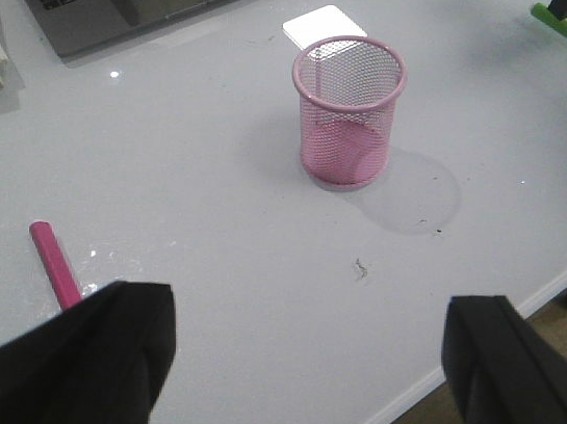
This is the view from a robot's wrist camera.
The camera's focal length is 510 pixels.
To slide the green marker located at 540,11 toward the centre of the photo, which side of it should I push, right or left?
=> right
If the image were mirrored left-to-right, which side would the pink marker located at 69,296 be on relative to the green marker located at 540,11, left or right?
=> right
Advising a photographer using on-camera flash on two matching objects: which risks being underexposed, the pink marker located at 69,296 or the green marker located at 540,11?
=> the green marker
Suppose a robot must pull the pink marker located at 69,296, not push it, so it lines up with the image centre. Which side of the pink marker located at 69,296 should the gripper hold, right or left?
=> right
